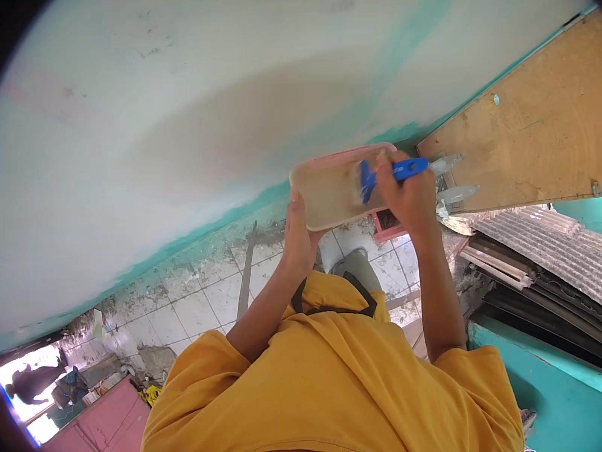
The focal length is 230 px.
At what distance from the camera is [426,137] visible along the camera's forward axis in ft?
3.906

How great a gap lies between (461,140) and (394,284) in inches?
36.21

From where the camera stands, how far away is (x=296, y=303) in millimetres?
428

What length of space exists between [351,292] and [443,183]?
763 mm

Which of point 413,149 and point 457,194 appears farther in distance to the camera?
point 413,149

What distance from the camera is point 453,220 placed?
4.316ft

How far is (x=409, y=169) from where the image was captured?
25.6cm

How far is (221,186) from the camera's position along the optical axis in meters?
0.678

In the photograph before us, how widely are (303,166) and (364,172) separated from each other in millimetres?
98

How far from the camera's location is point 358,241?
1347 millimetres

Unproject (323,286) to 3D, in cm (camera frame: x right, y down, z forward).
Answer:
(4.8, 13.3, 49.3)

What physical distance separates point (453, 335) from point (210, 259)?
134.1cm

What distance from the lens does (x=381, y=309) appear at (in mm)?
470

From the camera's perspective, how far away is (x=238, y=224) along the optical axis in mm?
1346

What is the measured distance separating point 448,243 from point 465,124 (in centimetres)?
82.5

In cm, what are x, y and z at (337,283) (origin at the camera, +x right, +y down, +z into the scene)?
(8.4, 13.2, 51.9)

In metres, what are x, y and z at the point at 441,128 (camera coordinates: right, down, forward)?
(0.732, -0.531, 0.986)

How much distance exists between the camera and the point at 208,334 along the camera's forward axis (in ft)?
1.105

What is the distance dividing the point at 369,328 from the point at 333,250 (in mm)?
1028
